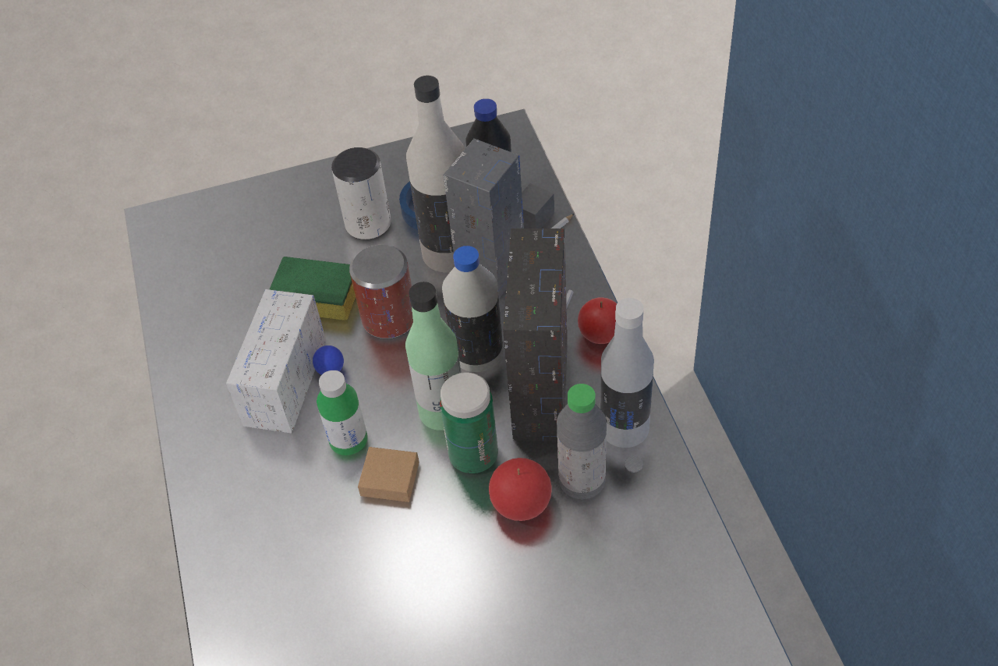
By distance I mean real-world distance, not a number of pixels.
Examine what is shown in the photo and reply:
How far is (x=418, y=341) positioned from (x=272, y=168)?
1.777 metres

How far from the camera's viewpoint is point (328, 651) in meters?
1.322

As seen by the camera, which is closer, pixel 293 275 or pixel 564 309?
pixel 564 309

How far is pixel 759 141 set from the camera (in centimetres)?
188.5

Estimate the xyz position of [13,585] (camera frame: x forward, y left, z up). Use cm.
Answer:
(234.8, 94.6, -49.2)

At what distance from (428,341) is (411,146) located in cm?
28.5

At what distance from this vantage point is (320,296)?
1.588 metres

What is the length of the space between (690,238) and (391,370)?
1403mm

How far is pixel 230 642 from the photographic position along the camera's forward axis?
133.5cm

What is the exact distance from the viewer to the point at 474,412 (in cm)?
135.1

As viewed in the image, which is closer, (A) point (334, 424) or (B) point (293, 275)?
(A) point (334, 424)

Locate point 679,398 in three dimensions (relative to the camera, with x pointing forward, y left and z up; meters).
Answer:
(2.527, -0.379, -0.137)

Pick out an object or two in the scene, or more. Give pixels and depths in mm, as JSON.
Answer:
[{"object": "box", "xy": [485, 204], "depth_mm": 1480}]

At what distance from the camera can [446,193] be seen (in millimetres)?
1506

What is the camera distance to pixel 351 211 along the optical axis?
5.422 feet

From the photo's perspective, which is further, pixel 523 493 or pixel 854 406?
pixel 854 406

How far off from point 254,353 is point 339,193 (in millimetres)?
288

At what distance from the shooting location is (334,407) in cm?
140.5
